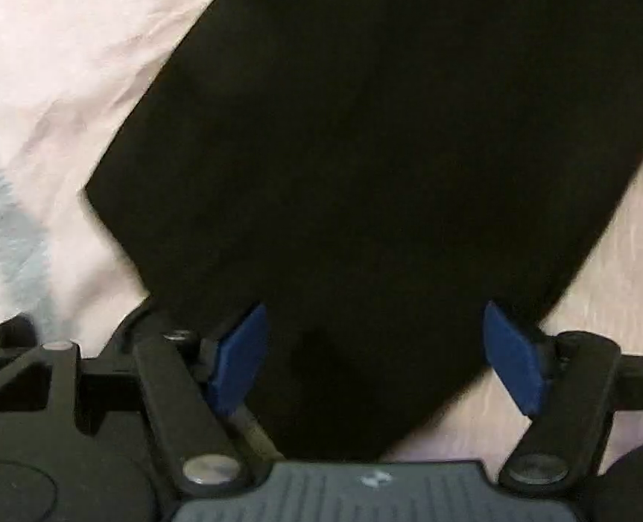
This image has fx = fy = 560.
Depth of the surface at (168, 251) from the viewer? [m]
0.234
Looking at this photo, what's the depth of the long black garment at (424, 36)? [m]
0.172
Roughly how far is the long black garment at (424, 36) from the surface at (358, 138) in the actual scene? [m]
0.041
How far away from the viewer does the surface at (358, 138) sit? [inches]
7.3
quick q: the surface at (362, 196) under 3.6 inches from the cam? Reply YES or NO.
NO
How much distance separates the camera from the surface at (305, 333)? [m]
0.195
